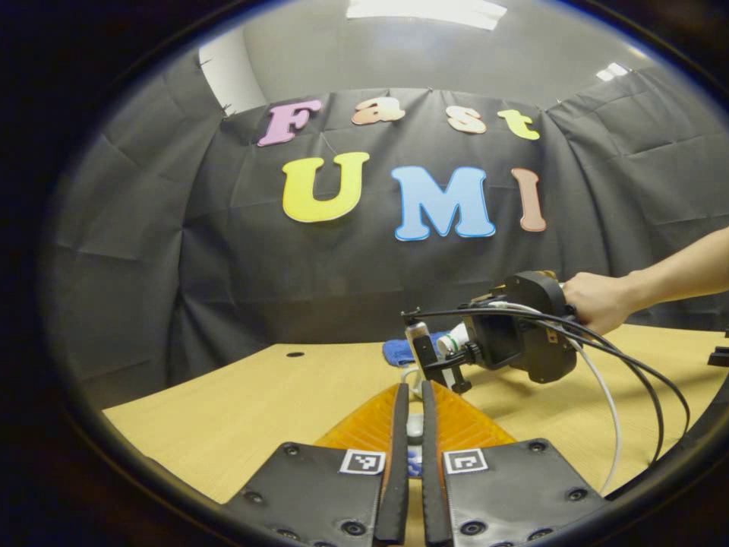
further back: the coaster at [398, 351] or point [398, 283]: point [398, 283]
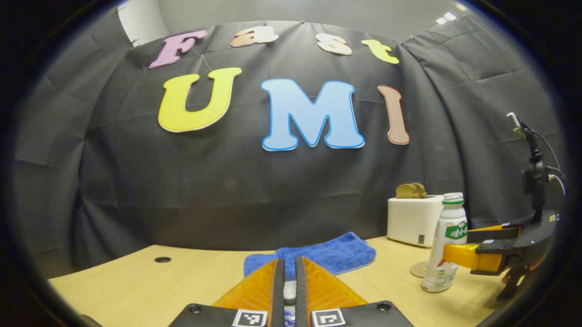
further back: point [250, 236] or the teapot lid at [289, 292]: point [250, 236]
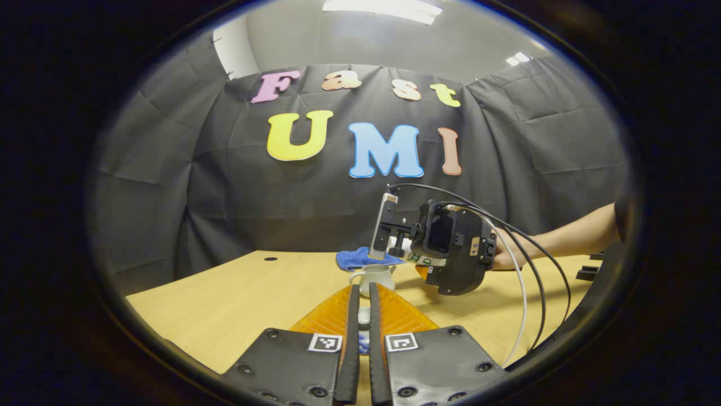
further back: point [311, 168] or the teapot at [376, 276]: point [311, 168]
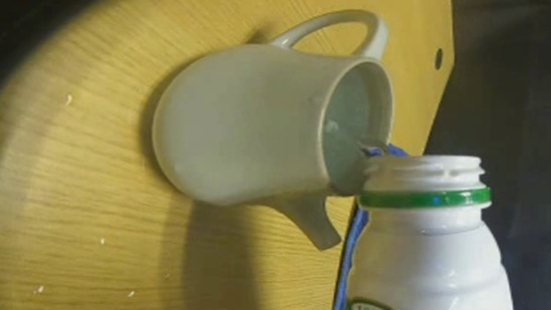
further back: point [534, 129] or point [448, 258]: point [534, 129]
